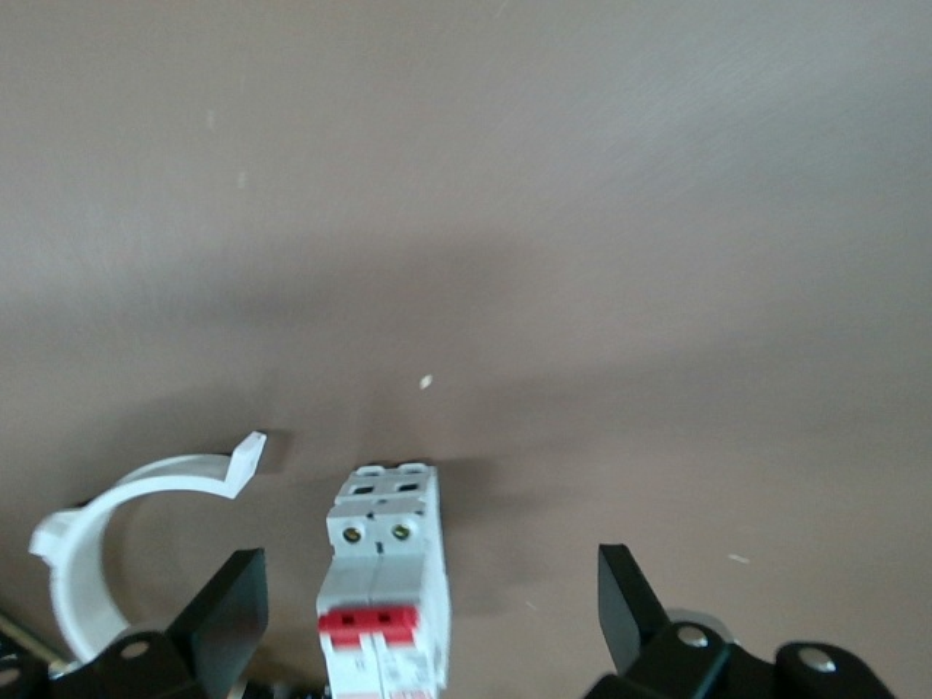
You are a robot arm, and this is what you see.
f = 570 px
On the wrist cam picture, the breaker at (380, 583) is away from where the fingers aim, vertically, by two centimetres down.
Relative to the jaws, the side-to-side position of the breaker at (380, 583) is two centimetres left.
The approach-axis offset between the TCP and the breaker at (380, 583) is two centimetres.
